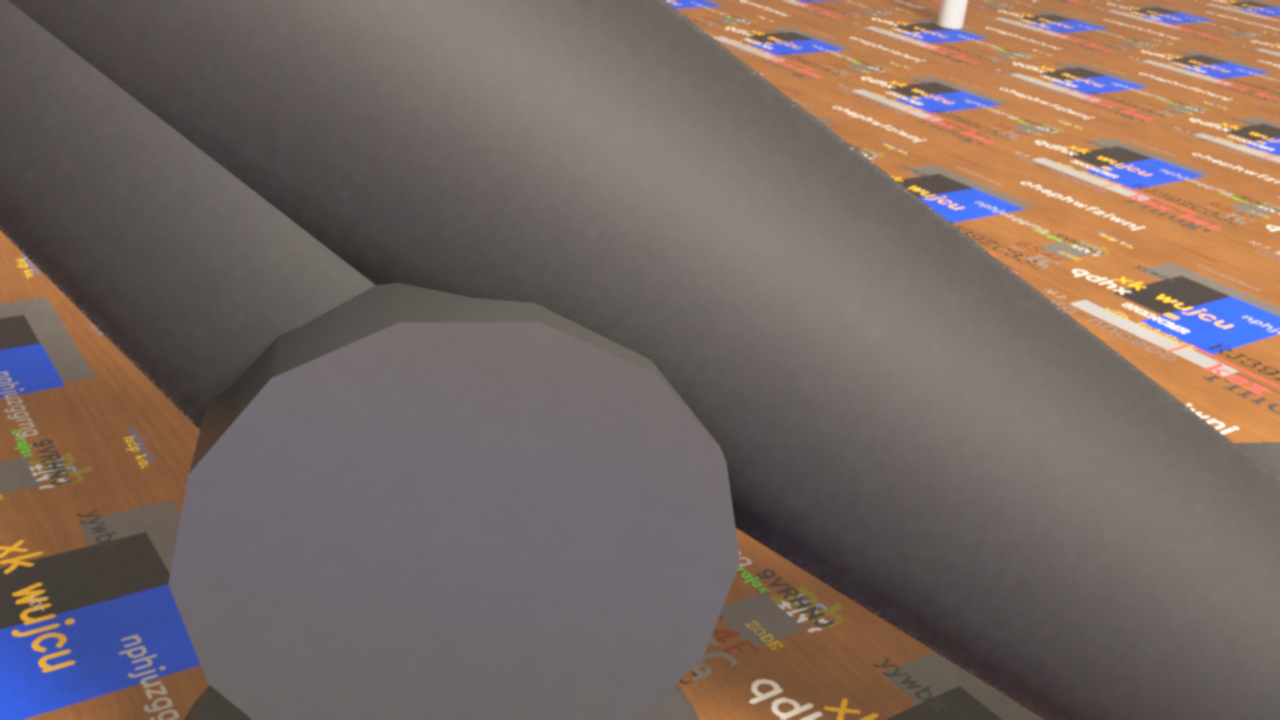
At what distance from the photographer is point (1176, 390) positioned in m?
0.660

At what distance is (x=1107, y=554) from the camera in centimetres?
27.4

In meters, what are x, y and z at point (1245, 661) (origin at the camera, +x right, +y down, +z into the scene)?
(0.134, 0.067, 0.290)

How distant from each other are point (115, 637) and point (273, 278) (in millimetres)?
239

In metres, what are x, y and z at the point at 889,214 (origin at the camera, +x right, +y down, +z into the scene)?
(0.050, -0.029, 0.260)

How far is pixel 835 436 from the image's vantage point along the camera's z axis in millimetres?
253

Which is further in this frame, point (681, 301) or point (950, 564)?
point (950, 564)

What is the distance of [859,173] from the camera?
26.1 cm

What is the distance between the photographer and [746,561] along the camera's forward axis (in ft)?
1.619

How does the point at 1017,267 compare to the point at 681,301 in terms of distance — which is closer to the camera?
the point at 681,301

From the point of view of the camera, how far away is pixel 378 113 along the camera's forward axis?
0.218 meters

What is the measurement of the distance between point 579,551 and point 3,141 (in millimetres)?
126

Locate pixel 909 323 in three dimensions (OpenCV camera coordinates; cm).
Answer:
(5.2, -0.7, 25.4)

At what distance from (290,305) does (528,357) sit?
0.150 ft

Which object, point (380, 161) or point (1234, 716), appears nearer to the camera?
point (380, 161)

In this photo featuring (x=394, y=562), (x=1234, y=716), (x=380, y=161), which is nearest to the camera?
(x=380, y=161)

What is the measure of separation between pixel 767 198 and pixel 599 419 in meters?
0.051

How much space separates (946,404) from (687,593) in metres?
0.064

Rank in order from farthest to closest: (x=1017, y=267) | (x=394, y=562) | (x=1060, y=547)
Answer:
(x=1017, y=267)
(x=1060, y=547)
(x=394, y=562)

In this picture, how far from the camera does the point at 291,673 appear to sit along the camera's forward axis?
0.840 feet

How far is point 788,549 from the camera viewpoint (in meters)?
0.281

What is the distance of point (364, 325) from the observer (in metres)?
0.231

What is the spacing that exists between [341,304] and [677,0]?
4.259 feet
